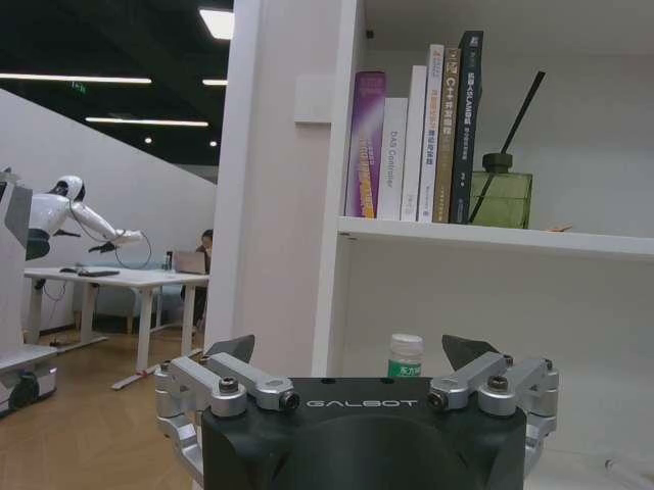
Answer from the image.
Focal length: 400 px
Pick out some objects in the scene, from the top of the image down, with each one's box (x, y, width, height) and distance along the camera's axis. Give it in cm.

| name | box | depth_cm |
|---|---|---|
| black book | [450, 31, 33, 193] | 51.4 |
| white book | [418, 44, 27, 179] | 52.0 |
| brown book | [432, 48, 28, 175] | 51.7 |
| white book | [401, 65, 26, 157] | 52.3 |
| purple book | [345, 71, 41, 147] | 53.7 |
| green glass diffuser bottle | [469, 71, 76, 158] | 56.7 |
| white book | [377, 98, 31, 122] | 53.2 |
| laptop | [173, 251, 33, 24] | 407.5 |
| white table | [25, 266, 183, 124] | 281.4 |
| clear plastic bottle | [387, 333, 37, 44] | 48.7 |

